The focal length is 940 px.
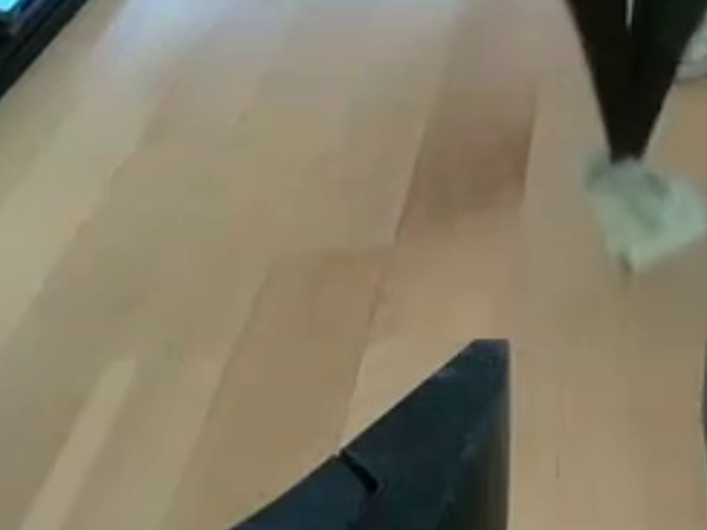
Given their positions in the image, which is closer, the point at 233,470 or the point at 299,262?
the point at 233,470

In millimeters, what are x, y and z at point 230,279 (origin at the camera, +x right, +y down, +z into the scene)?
(-45, 5, 377)

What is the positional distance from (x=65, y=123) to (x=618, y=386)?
336 mm

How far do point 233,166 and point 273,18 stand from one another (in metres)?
0.141

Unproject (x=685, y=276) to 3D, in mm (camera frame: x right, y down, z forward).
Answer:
(115, 4, 312)

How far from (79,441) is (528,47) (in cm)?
26.8

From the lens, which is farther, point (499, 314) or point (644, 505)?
point (499, 314)

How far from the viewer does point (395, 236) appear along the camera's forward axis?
1.215ft

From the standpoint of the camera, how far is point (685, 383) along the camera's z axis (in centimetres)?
28.0

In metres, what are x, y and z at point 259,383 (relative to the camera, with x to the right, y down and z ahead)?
(-0.030, 0.040, 0.332)

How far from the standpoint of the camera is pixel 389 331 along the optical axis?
1.093 feet

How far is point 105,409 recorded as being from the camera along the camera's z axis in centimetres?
34.2

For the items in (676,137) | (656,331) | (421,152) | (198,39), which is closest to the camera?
(656,331)

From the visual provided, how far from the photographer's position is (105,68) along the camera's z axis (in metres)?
0.543

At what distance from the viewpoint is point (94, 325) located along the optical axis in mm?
378

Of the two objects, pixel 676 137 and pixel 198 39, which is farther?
pixel 198 39

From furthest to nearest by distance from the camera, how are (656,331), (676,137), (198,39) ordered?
(198,39)
(676,137)
(656,331)

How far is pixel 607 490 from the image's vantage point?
262mm

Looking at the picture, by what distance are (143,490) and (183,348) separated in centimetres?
5.9

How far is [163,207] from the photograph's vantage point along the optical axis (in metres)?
0.427

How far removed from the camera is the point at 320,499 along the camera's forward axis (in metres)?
0.068

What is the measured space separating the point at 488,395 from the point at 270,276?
28.9 centimetres

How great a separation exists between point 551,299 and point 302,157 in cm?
15.1
